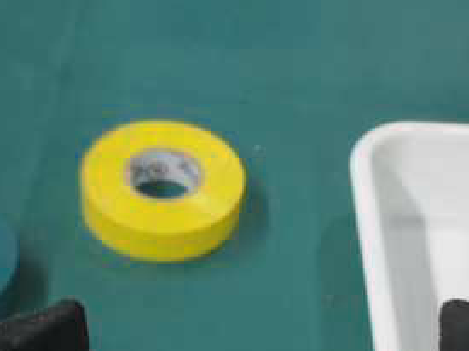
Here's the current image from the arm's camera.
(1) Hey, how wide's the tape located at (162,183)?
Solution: 7.1 centimetres
